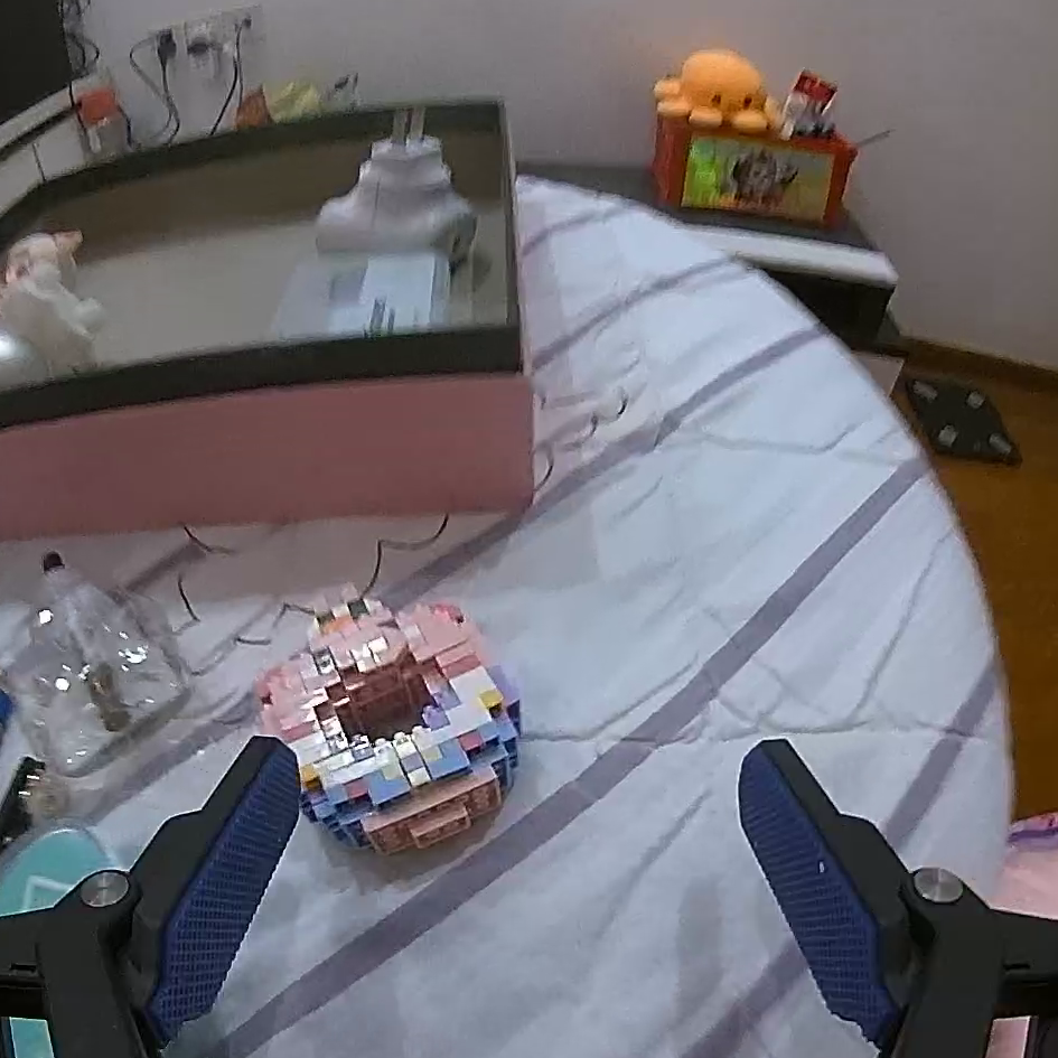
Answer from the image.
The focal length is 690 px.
The pastel brick model measures 4 cm across.
